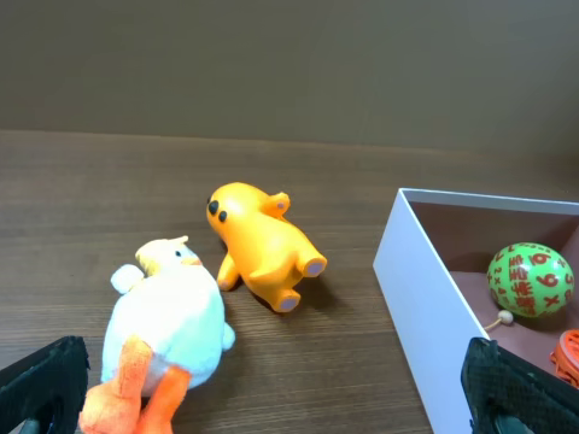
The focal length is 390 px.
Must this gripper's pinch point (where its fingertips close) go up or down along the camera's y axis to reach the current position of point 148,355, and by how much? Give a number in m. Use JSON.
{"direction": "down", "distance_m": 0.042}

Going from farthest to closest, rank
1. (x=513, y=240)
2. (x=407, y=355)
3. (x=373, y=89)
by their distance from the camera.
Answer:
(x=373, y=89), (x=513, y=240), (x=407, y=355)

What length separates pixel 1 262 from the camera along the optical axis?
333mm

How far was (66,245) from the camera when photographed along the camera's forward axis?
0.363 m

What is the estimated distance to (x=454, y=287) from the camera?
24.4 cm

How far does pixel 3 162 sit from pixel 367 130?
1.700ft

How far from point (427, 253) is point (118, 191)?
347 mm

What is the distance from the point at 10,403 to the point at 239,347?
238 mm

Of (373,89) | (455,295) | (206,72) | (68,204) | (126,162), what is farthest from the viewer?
(373,89)

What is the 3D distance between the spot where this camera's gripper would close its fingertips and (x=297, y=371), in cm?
20.6

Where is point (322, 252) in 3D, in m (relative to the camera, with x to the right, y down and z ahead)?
(0.034, 0.037, 0.407)

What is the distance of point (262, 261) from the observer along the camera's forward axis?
0.309 meters

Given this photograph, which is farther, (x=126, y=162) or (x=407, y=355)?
(x=126, y=162)

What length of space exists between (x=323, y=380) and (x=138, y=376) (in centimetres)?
13.5

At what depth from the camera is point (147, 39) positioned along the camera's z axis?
20.05 inches

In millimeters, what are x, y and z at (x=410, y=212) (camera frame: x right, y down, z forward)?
(96, -3, 315)

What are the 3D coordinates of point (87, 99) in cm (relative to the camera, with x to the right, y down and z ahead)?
(-28.4, -16.5, 53.8)

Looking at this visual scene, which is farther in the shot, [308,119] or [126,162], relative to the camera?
[308,119]

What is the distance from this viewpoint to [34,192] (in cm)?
42.4

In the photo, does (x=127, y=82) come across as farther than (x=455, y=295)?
Yes

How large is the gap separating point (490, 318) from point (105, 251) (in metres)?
0.360

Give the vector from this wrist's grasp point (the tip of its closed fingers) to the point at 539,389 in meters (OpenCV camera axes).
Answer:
(0.048, -0.003, -0.025)

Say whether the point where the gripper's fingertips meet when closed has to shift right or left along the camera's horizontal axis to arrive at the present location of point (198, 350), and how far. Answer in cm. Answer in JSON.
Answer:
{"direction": "left", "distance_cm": 5.0}

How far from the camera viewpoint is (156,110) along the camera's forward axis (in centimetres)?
56.5

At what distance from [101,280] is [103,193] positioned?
146 millimetres

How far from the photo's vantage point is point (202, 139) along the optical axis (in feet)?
1.958

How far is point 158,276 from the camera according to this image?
0.833 feet
